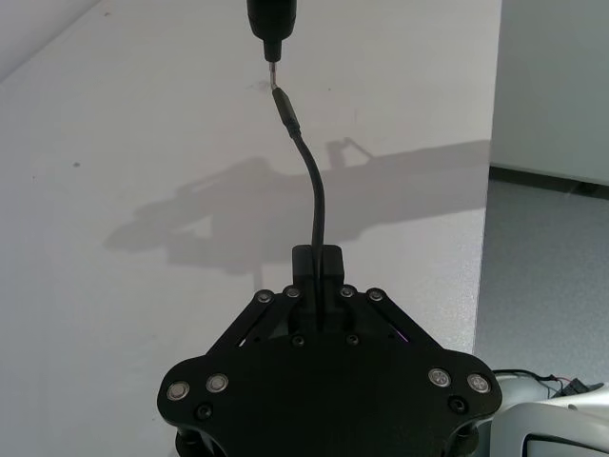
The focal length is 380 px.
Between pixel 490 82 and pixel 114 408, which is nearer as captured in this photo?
pixel 114 408

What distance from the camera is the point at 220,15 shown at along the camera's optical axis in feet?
1.500

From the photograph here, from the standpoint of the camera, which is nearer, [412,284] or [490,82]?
[412,284]

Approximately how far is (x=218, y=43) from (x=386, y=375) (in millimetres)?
421

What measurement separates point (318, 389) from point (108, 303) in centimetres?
20.8

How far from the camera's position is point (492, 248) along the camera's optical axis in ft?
3.770

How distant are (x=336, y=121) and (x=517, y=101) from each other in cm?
90.8

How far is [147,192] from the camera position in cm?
30.7

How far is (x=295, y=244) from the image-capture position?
10.34 inches

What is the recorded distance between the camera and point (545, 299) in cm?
105.4

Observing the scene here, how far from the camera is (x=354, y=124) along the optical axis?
12.52 inches

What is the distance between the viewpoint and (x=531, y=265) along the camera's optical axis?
1.109 meters

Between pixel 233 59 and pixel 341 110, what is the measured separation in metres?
0.150

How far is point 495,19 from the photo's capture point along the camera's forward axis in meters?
0.377

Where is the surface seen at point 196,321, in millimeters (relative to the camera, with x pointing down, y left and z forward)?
(59, 70, 243)

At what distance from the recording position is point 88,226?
297 millimetres

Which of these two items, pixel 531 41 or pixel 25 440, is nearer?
pixel 25 440

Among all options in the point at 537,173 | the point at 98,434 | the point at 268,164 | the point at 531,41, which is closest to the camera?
the point at 98,434

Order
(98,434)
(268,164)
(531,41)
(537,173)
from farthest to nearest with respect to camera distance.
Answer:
(537,173) → (531,41) → (268,164) → (98,434)

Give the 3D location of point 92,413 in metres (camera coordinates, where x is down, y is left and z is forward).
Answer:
(0.110, 0.127, 0.222)

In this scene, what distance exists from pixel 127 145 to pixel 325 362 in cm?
30.9

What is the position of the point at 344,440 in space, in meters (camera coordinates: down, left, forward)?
(0.052, -0.010, 0.091)

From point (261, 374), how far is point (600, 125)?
1.202 m
